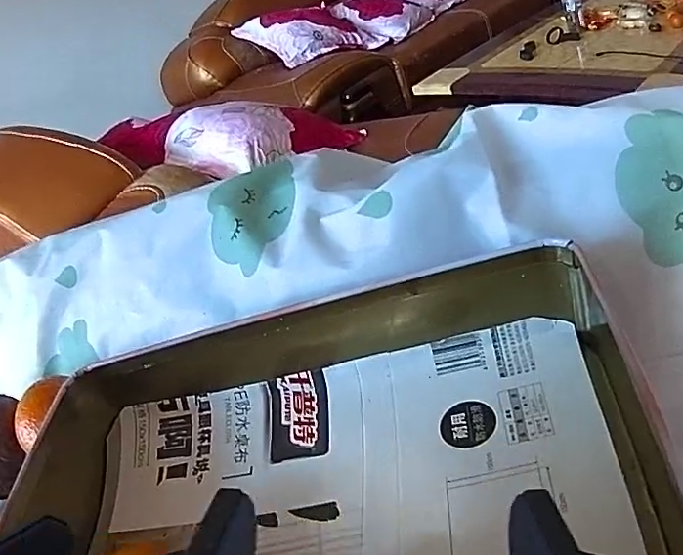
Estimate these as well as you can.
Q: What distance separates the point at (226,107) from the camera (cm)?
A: 140.5 centimetres
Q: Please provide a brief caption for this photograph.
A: Open tin on a patterned tablecloth
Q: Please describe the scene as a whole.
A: A rectangular, open container lined with printed packaging rests on a pale cloth decorated with green cartoon shapes, with an orange fruit beside it. Dark gripper fingers are visible along the bottom edge. Behind the cloth are brown leather-like seats with pink and white cushions, and a table holding several small items.
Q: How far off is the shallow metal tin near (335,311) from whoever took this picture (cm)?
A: 20.8 centimetres
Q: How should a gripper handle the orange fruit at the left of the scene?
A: It should close gently around the sides of the fruit, using light pressure to avoid bruising it.
